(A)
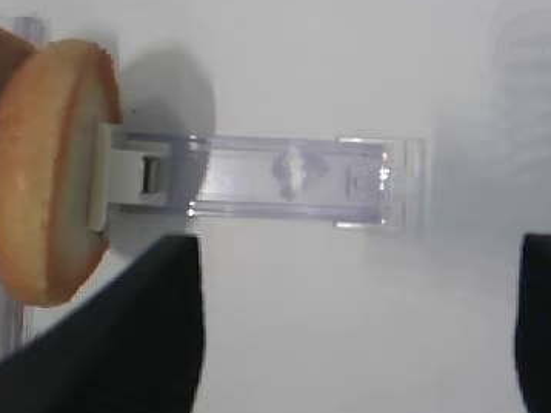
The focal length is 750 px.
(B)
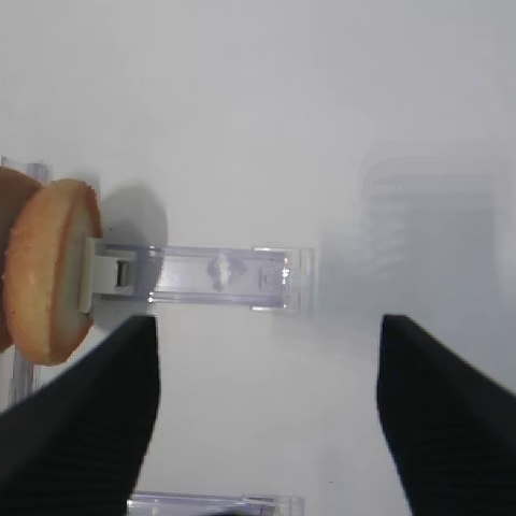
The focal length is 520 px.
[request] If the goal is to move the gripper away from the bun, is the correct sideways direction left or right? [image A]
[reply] right
